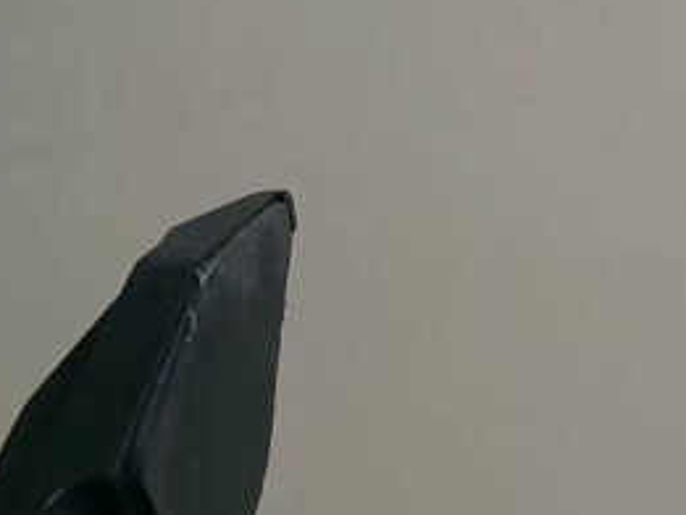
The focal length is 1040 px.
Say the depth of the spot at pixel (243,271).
11.4 cm
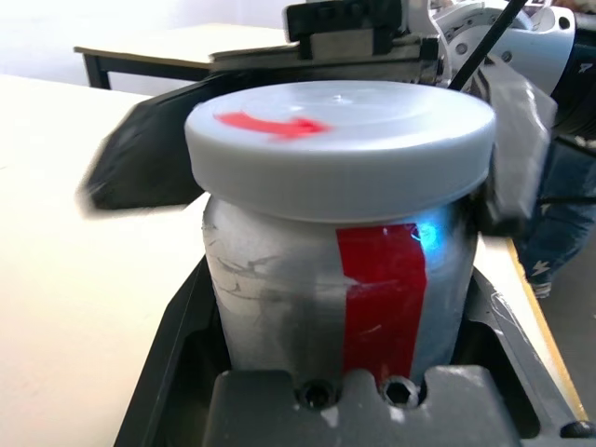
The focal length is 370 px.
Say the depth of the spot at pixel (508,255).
34.1 cm
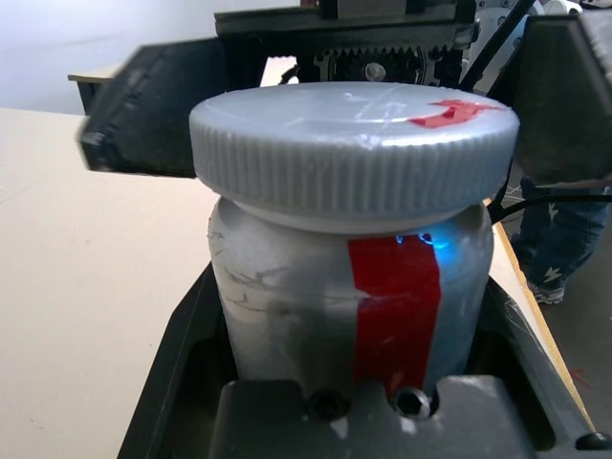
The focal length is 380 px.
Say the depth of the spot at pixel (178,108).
11.7 cm
